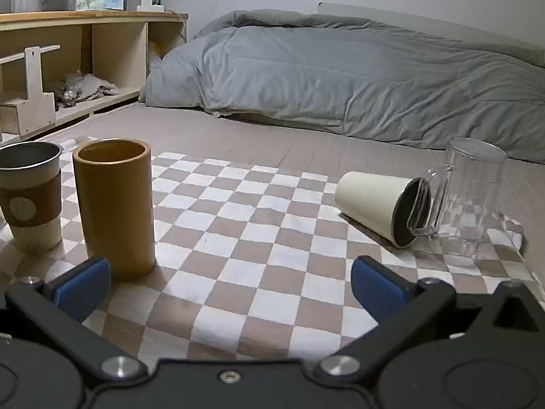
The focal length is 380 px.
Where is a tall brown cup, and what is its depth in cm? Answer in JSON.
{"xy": [112, 170], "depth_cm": 29.5}
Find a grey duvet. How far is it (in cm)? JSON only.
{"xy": [352, 77], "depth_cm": 111.0}
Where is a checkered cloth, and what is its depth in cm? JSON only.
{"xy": [257, 249], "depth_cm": 39.7}
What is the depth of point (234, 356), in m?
0.27
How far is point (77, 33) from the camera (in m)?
1.24
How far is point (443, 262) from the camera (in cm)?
36.9
